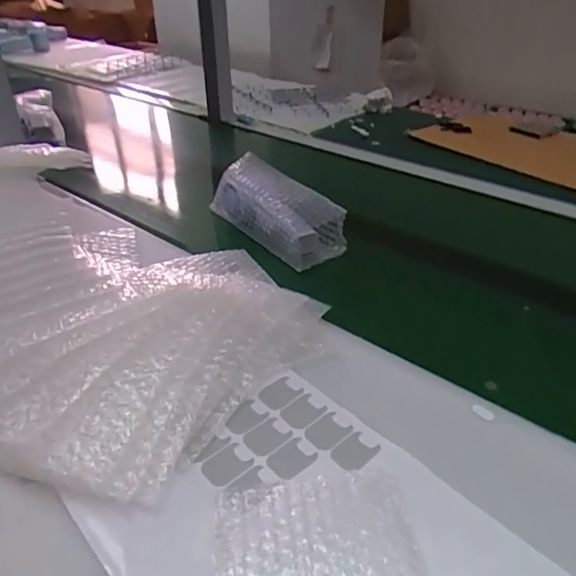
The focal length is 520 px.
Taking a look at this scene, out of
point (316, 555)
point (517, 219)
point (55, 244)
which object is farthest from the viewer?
point (517, 219)

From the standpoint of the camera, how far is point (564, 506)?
358 mm

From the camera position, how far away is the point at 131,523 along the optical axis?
0.32m

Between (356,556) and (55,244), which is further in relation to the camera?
(55,244)

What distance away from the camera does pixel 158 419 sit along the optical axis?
36.3cm

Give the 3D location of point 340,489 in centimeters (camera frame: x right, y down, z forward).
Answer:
(3.4, 13.0, 33.9)

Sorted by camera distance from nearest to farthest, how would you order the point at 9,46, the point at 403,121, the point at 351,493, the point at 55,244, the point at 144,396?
the point at 351,493
the point at 144,396
the point at 55,244
the point at 403,121
the point at 9,46

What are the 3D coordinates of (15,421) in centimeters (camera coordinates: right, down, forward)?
(-18.7, 9.1, 36.0)

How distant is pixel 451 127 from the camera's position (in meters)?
0.99

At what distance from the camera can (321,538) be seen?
30.9 centimetres

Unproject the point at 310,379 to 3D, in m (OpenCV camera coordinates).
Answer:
(0.019, 0.077, 0.438)

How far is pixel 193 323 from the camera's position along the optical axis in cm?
42.2

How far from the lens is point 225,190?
690 mm

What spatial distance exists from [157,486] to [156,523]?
23 mm

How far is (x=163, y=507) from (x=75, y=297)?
0.21m

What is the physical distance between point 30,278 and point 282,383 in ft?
0.81

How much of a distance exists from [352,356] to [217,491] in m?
0.17

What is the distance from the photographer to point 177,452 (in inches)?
14.08

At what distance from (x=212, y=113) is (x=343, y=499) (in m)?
0.95

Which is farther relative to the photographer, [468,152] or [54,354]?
[468,152]

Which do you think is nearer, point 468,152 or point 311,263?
point 311,263

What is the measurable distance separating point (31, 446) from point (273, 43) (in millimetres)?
1461

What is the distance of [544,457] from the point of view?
1.237 feet
